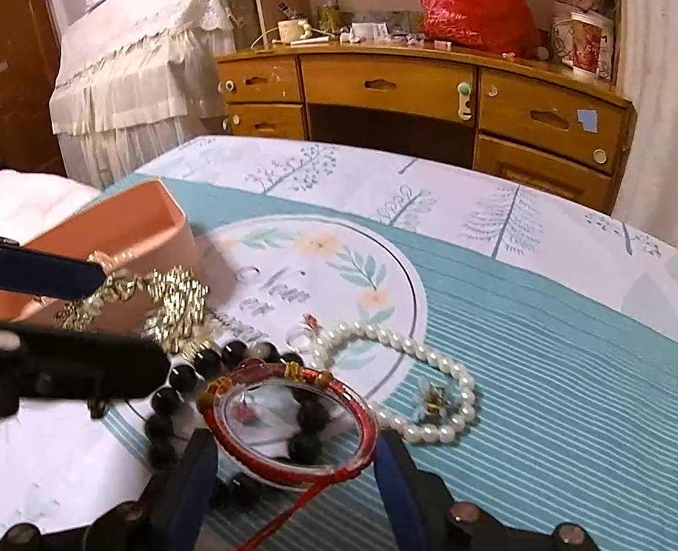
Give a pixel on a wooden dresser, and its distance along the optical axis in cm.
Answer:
[418, 95], 84.0 cm

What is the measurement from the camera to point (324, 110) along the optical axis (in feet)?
3.340

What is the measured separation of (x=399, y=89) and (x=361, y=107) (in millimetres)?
124

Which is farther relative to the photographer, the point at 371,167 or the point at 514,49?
the point at 514,49

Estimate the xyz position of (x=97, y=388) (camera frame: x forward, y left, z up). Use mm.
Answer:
(77, 59, -26)

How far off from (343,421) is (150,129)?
1.499 meters

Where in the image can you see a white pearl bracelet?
(418, 382)

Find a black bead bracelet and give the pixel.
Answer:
[194, 382]

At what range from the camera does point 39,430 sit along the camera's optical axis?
15.6cm

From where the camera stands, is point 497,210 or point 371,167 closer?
point 497,210

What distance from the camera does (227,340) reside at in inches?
8.05

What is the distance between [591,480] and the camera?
0.415ft

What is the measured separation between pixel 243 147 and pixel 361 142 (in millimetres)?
623

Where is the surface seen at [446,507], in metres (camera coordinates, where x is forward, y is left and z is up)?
(0.074, -0.026, -0.052)

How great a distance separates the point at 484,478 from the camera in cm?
13.5

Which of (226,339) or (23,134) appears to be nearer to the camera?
(226,339)

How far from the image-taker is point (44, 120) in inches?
93.08

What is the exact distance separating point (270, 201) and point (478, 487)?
0.898ft

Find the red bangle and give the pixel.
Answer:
(294, 420)

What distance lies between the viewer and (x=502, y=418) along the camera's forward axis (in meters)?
0.157

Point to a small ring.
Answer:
(297, 335)

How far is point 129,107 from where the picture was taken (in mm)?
1282
